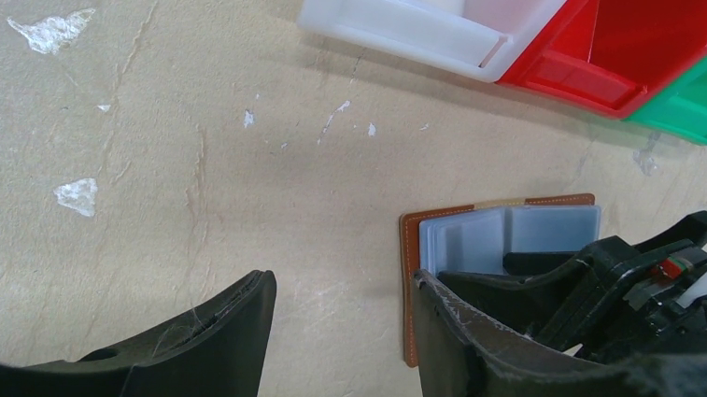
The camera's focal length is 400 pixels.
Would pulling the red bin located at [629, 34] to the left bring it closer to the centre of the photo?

Yes

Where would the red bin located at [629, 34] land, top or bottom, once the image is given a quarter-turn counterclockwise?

Top

